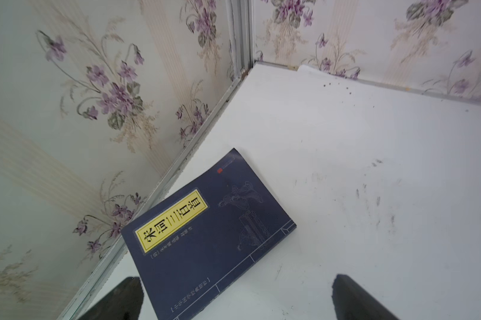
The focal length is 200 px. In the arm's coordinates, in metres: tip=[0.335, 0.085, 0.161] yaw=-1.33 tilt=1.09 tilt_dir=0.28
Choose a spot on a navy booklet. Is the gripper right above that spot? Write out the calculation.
Navy booklet: at (208, 237)
Going straight down, the gripper lands at: (250, 307)
Gap right in the image ≈ -0.049 m
Gap up in the image ≈ 0.069 m
Image right, in the arm's axes = (cos(yaw), sin(yaw)) = (cos(-1.33), sin(-1.33)) = (0.238, -0.971)
Image up, in the arm's axes = (-sin(yaw), cos(yaw)) = (0.971, 0.238)
Move = gap right × image right + gap up × image up = -0.049 × (0.238, -0.971) + 0.069 × (0.971, 0.238) = (0.055, 0.064) m
Target = tip + move = (0.335, 0.085) + (0.055, 0.064) = (0.390, 0.149) m
Length of the move = √(0.055² + 0.064²) = 0.084 m
Lined up (within 0.02 m)? 0.084 ≥ 0.02, so no
